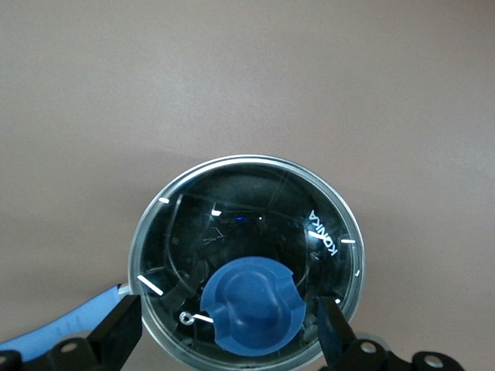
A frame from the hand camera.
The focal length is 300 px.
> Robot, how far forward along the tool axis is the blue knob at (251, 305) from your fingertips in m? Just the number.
0.009
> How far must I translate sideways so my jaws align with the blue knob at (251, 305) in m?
0.011 to the right
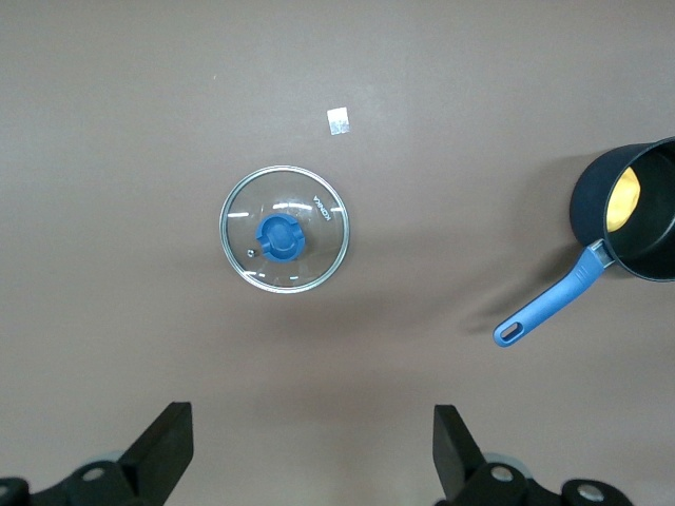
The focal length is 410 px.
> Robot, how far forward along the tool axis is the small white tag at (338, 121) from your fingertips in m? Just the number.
0.374
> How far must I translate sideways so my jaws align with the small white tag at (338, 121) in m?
0.006 to the right
